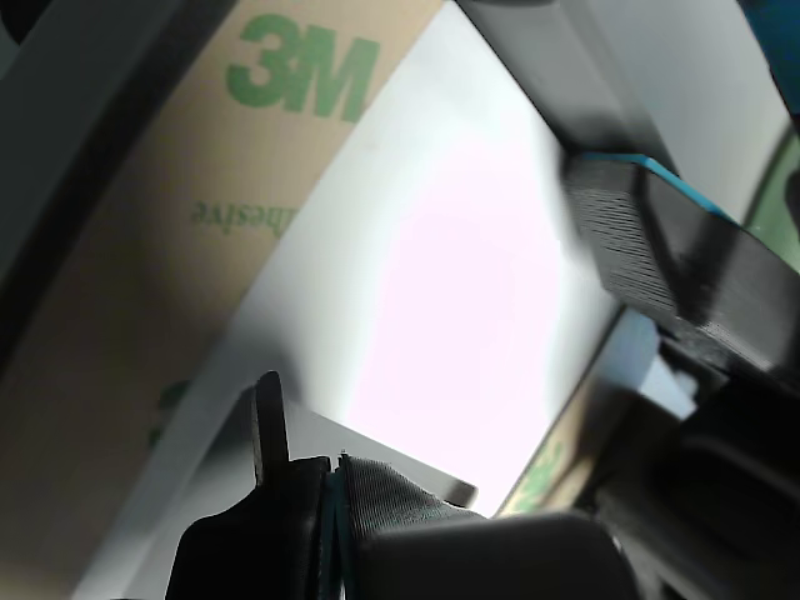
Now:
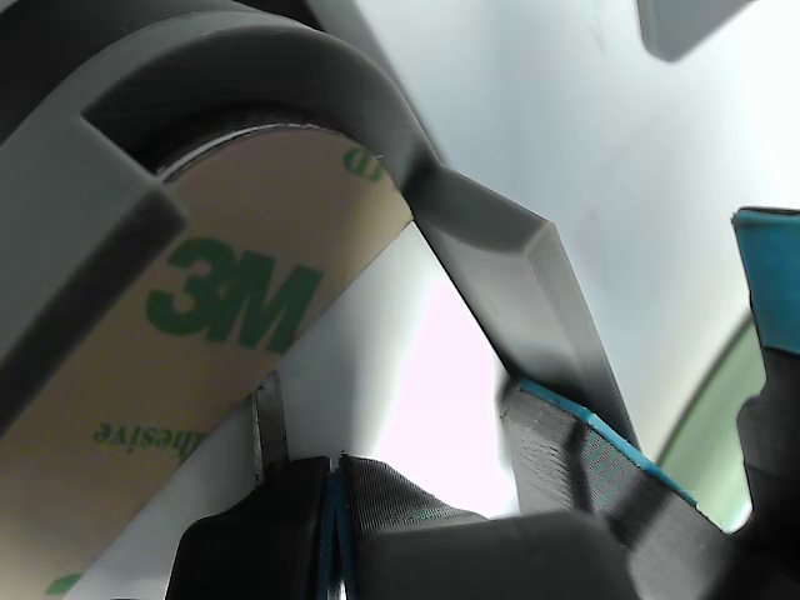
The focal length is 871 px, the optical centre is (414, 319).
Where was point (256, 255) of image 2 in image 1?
[319, 29]
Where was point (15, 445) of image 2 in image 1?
[111, 230]
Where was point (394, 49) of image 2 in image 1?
out of view
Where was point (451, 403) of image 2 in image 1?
[516, 178]
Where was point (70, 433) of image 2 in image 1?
[164, 212]
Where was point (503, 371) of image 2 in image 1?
[558, 146]
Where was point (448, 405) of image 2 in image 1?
[513, 180]
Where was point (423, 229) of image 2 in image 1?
[461, 3]
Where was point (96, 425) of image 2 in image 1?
[188, 203]
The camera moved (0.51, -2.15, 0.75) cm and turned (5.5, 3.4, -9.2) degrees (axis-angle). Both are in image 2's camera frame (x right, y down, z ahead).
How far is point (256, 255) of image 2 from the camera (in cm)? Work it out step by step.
In image 1: (319, 29)
Lens distortion: too large to triangulate
Depth by eye ≈ 9.9 cm
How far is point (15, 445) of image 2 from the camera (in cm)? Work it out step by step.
In image 1: (111, 230)
Lens distortion: too large to triangulate
Depth by eye ≈ 8.6 cm
